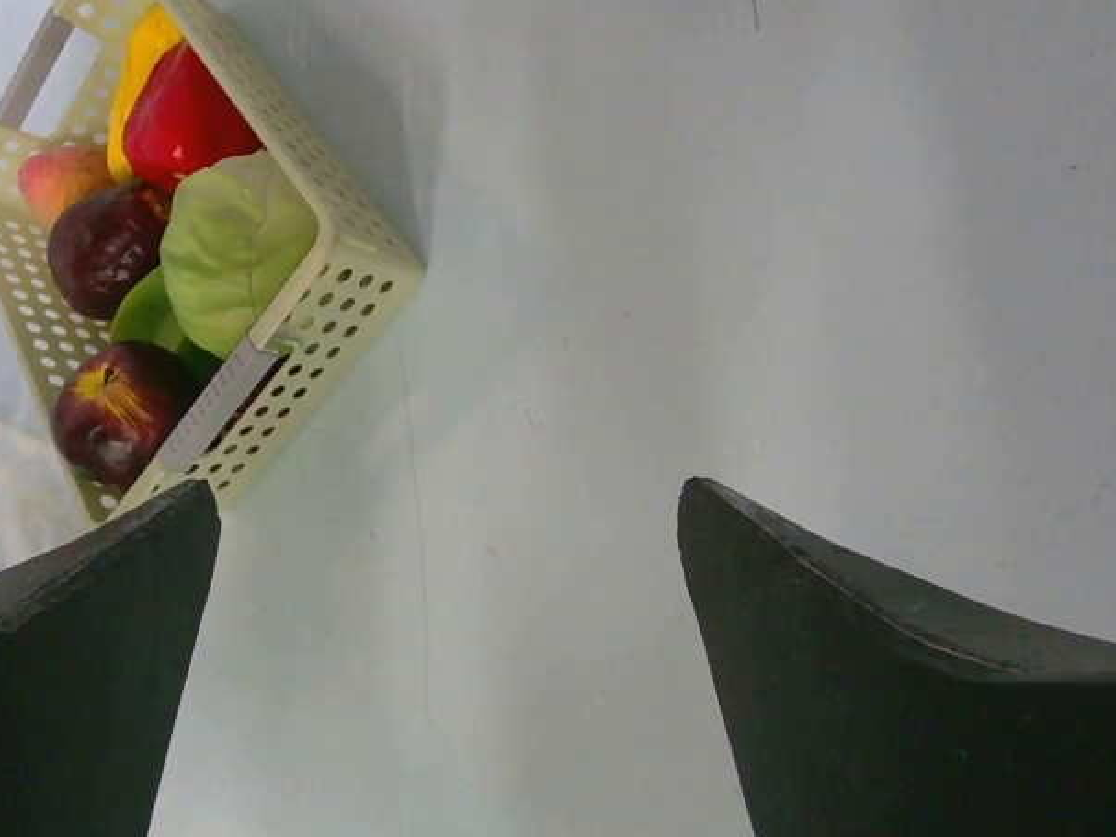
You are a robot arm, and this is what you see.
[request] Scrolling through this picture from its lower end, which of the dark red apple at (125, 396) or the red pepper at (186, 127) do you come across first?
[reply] The dark red apple.
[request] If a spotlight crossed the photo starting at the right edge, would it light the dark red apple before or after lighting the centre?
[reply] After.
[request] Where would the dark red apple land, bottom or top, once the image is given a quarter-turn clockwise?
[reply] Top.
